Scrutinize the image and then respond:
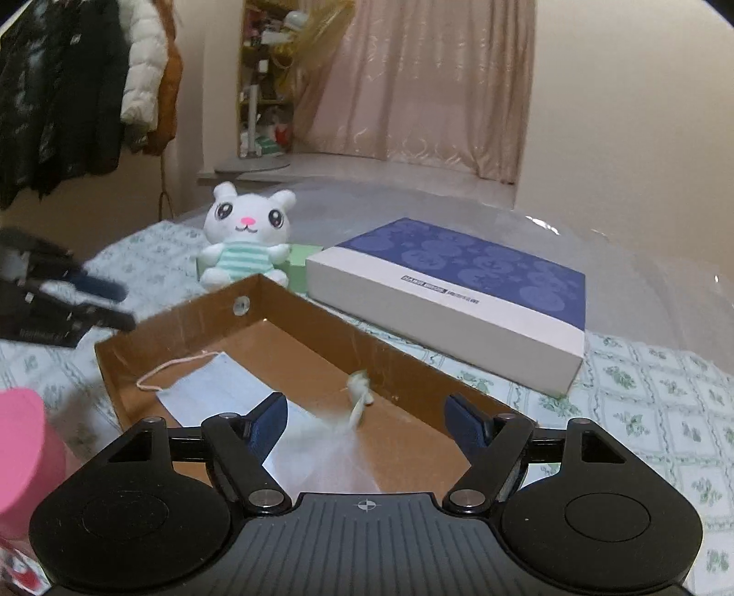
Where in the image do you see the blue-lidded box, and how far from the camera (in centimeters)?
(458,284), 40.5 centimeters

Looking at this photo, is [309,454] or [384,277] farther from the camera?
[384,277]

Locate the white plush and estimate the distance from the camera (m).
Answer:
(248, 234), 0.424 m

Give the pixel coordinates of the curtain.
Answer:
[436, 78]

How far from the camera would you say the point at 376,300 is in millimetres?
407

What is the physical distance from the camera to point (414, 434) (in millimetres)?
284

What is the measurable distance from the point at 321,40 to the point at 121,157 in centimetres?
103.1

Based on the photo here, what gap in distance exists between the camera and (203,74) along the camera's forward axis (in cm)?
122.2

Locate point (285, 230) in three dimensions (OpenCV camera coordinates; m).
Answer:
(-0.114, -0.122, 0.463)

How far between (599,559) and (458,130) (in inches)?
77.81

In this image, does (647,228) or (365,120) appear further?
(365,120)

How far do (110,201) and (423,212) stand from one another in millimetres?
1305

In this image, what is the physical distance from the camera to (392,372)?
0.298 m

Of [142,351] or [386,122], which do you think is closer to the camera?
[142,351]

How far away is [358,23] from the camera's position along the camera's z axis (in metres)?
1.481

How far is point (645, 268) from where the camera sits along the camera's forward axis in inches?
27.75

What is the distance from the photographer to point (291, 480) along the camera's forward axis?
0.234 meters

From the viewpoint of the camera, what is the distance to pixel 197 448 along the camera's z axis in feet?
0.264

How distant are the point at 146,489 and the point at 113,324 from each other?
0.219 meters

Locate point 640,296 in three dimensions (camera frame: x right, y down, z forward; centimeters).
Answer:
(57.6, -4.4, 55.1)
